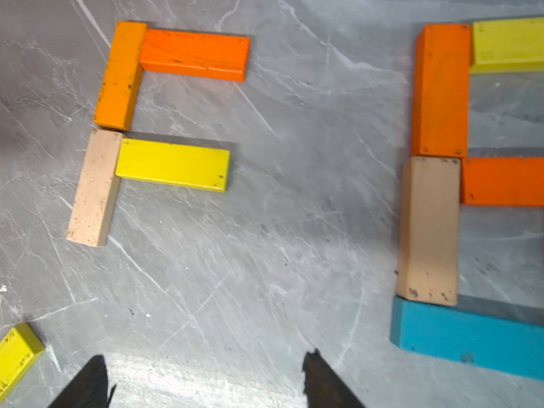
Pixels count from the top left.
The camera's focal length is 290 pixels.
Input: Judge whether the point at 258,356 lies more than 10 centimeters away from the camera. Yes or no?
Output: Yes.
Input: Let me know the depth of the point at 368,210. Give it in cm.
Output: 23.8 centimeters.
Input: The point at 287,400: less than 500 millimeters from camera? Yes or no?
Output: Yes.
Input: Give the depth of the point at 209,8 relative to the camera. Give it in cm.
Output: 25.7 centimeters.
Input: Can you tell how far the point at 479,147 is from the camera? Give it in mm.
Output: 246 millimeters.
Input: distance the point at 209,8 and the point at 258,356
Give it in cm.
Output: 27.5 centimeters.
